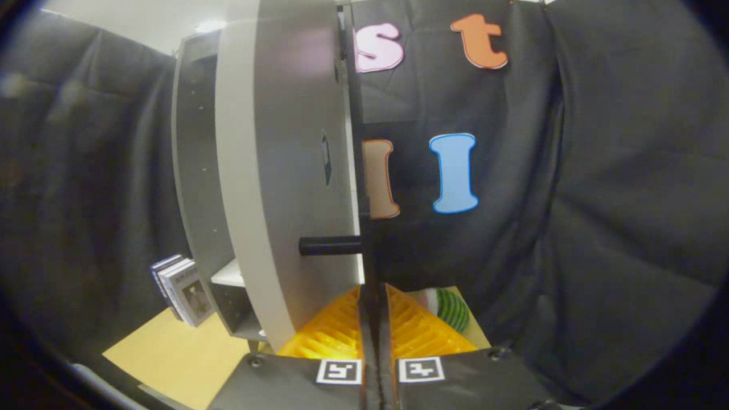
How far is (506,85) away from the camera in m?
0.692

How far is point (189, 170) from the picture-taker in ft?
1.480

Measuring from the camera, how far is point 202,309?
73.1 cm

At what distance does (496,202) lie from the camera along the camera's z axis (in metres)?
0.827

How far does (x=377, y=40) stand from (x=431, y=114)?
354 millimetres

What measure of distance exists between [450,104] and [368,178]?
15.58 inches

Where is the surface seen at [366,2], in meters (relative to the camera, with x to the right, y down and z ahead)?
(0.000, -0.845, 0.685)

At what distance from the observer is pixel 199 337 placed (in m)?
0.630

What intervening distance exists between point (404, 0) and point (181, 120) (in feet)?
2.831

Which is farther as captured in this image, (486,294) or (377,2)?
(486,294)

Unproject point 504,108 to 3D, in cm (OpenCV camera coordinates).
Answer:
(46.1, -35.6, 72.1)

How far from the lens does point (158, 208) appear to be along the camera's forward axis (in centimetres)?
82.8

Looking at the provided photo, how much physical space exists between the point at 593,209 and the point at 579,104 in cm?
39.4

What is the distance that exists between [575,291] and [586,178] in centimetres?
46.3

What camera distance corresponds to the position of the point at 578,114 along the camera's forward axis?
1.963 feet

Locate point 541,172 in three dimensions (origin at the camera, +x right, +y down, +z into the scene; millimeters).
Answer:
(617, -117, 764)

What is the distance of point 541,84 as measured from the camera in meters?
0.636

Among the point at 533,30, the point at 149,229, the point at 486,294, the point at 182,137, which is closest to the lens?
the point at 182,137

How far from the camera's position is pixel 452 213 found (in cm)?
88.5

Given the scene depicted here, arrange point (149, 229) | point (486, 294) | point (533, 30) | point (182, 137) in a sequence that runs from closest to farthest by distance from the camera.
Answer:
point (182, 137) → point (533, 30) → point (149, 229) → point (486, 294)

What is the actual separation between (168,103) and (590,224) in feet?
5.526

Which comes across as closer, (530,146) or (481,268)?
(530,146)

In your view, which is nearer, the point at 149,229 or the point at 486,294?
the point at 149,229
